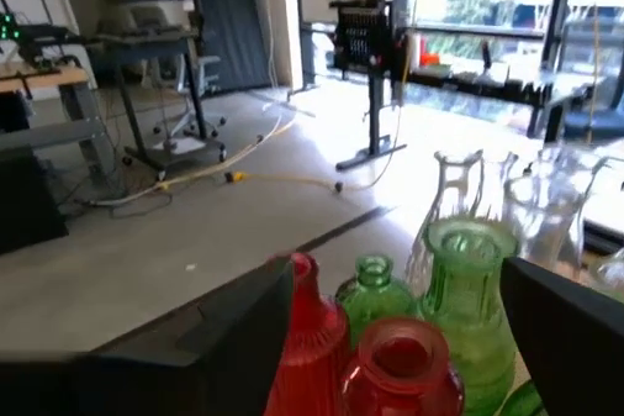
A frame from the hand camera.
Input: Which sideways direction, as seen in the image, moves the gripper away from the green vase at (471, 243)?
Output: left
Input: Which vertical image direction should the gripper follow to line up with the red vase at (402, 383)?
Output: down
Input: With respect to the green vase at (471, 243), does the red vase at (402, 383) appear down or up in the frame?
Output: down
